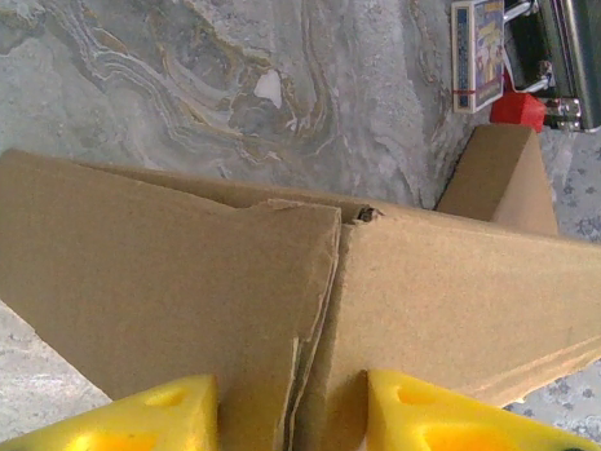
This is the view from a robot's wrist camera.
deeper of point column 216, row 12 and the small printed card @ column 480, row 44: The small printed card @ column 480, row 44
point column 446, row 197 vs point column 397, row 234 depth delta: 35.0 cm
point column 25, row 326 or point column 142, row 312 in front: Point column 142, row 312
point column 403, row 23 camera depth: 35.4 cm
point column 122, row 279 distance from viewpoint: 12.0 cm
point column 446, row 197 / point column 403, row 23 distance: 15.6 cm
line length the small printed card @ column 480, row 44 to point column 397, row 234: 36.8 cm
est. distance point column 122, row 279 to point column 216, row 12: 16.5 cm
